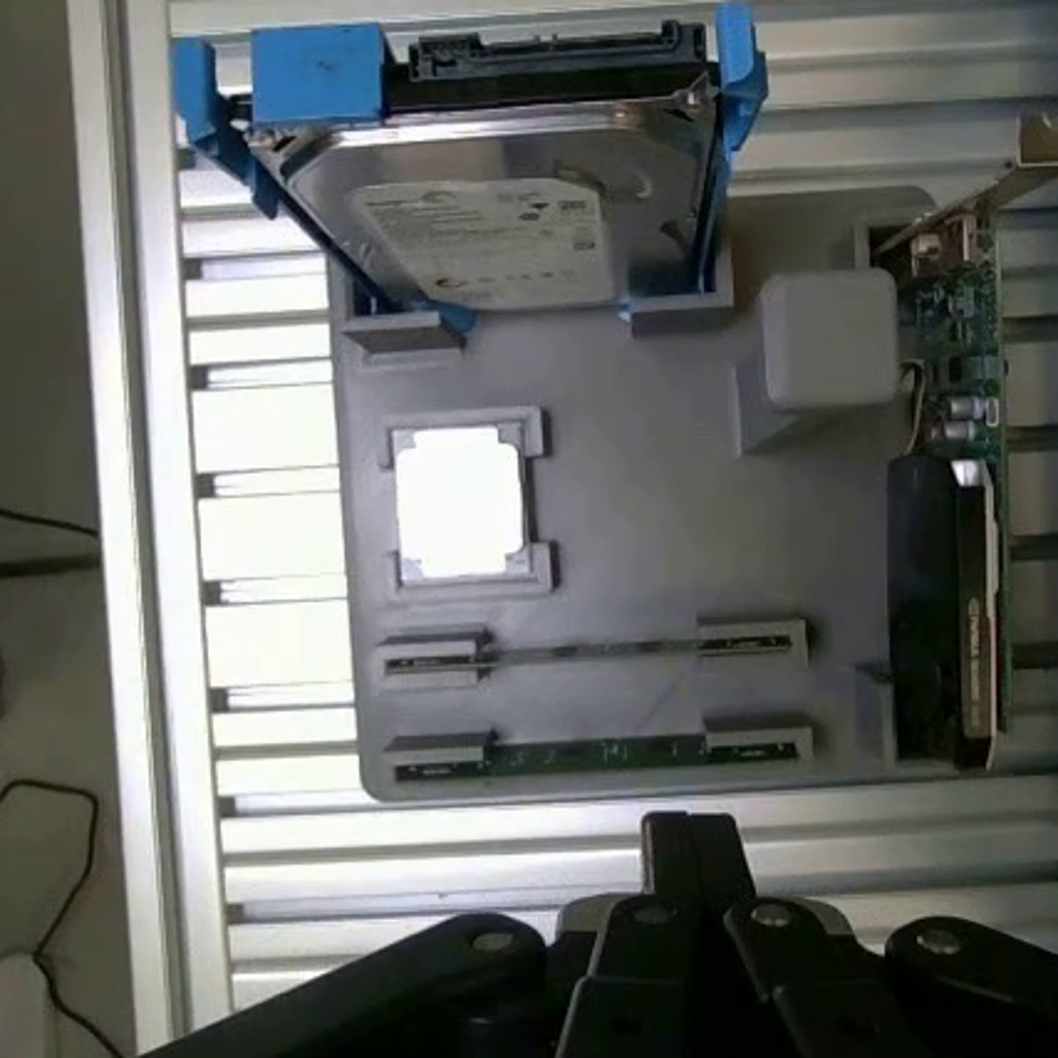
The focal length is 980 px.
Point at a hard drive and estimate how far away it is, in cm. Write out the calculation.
Location: (472, 172)
Opposite edges: (250, 181), (730, 157)
Size in pixels = √((730 − 250)² + (181 − 157)²) = 481 px
Real size ≈ 10.9 cm
Distance = focal length × real size ÷ size in pixels = 980 × 10.9 ÷ 481 = 22.2 cm
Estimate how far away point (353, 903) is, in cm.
36.5
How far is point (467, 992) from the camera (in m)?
0.093
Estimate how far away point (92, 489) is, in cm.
121.4
